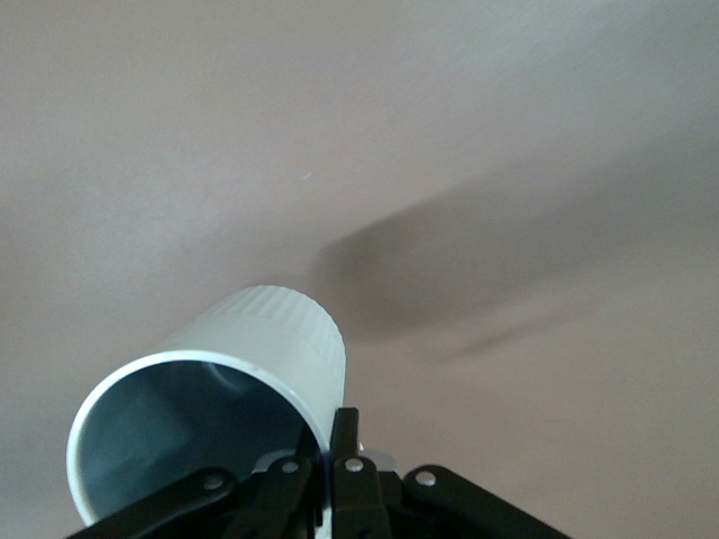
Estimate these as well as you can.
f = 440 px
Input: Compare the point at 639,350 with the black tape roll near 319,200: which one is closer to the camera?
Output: Not in frame
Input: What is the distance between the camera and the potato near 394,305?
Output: No potato visible
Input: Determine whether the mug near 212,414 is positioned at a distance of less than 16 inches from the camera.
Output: Yes
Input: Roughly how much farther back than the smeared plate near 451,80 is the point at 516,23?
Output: No smeared plate in view
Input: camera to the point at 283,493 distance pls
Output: About 4.1 inches
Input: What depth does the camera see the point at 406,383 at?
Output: About 11.9 inches
